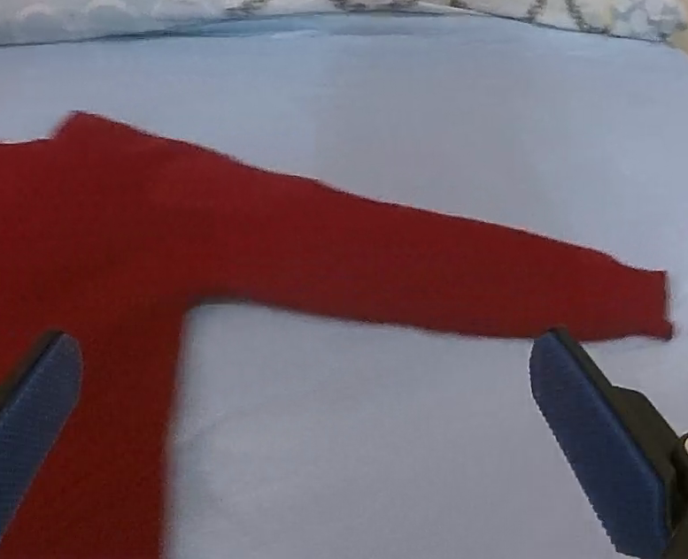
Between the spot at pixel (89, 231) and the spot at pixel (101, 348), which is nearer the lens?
the spot at pixel (101, 348)
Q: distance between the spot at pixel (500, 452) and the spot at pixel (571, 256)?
199mm
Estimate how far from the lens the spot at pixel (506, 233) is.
462mm
